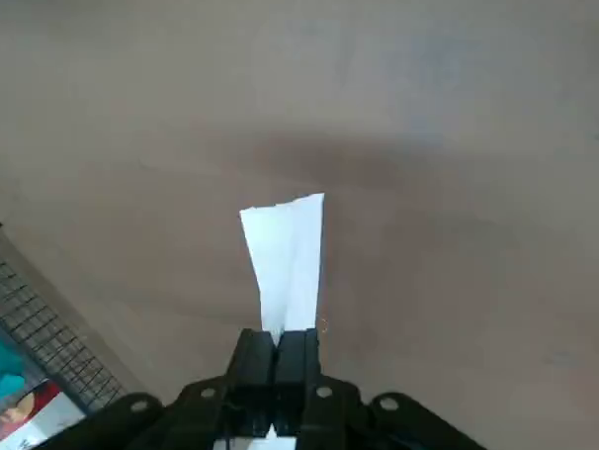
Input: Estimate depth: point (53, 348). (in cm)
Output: 38.2 cm.
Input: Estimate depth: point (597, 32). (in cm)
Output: 23.9 cm.
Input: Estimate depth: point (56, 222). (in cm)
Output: 33.8 cm.
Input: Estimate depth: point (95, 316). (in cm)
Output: 36.4 cm.
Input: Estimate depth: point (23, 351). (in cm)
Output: 38.5 cm.
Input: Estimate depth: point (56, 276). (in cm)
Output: 35.6 cm.
